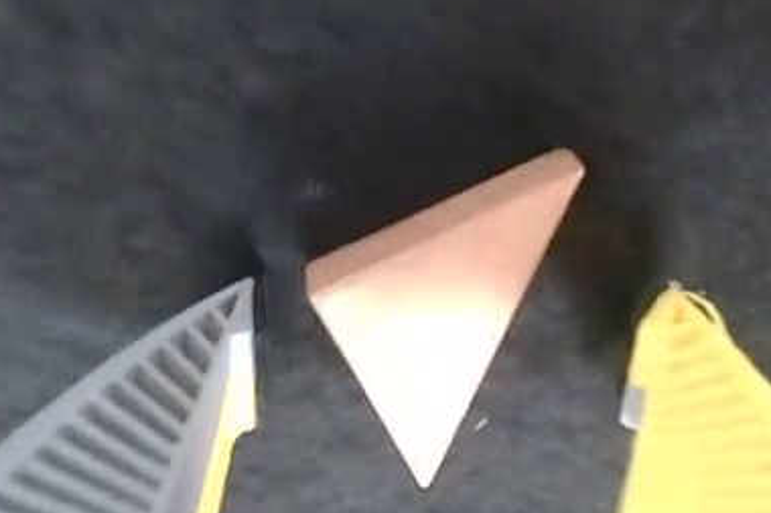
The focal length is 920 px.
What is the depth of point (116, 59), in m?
0.098
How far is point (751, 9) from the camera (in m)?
0.100
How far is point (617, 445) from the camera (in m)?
0.125
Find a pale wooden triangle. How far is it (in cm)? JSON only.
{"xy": [439, 295], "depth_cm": 11.3}
